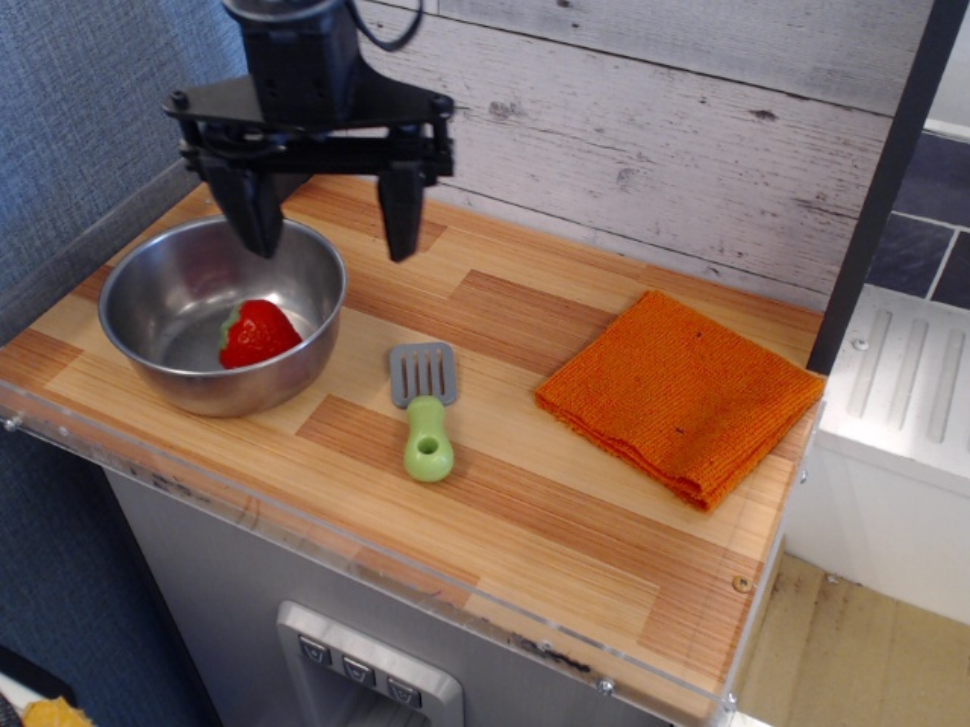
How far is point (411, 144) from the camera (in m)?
0.329
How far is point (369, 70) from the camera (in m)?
0.336
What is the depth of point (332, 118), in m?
0.315
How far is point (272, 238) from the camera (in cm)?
37.3
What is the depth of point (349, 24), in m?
0.323
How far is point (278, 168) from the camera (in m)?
0.342
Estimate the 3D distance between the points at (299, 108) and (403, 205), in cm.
5.1
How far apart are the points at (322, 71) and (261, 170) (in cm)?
5.7
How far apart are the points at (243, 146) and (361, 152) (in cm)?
4.4
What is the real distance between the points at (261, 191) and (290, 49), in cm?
7.5
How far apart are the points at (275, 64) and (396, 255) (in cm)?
8.9
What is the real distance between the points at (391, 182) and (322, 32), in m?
0.059
